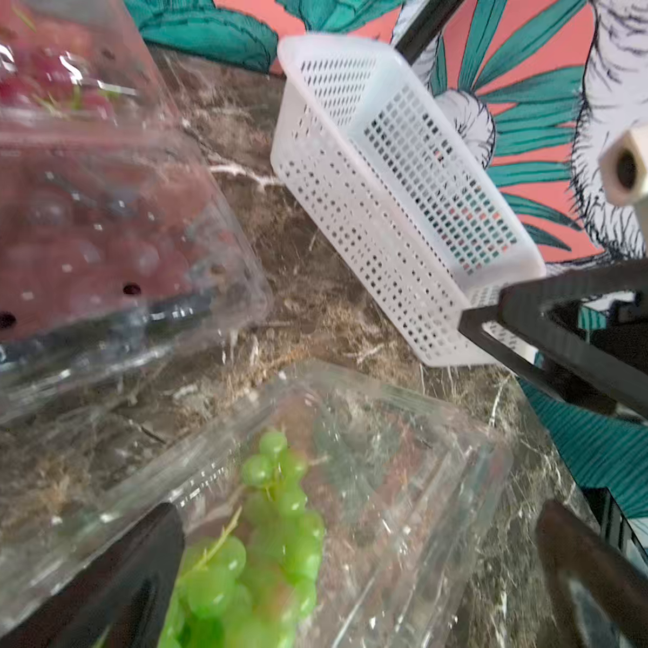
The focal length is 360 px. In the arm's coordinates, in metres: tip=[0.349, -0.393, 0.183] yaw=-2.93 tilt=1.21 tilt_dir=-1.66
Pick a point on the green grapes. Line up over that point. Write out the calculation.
Green grapes: pixel (262, 549)
Spot straight below the gripper: (201, 554)
Error right in the picture: about 0.037 m
Error up in the picture: about 0.005 m
Picture right, in the arm's axes = (cos(yaw), sin(yaw)) = (cos(-2.93), sin(-2.93)) = (-0.978, -0.210)
Picture up, in the arm's axes = (-sin(yaw), cos(yaw)) = (0.210, -0.978)
Move = error right * picture right + error up * picture up = 0.037 * (-0.978, -0.210) + 0.005 * (0.210, -0.978) = (-0.035, -0.013) m
New position = tip + move = (0.349, -0.393) + (-0.035, -0.013) = (0.314, -0.406) m
Length of the move = sqrt((-0.035)^2 + (-0.013)^2) = 0.037 m
Already lined up (within 0.02 m)? 0.037 >= 0.02, so no
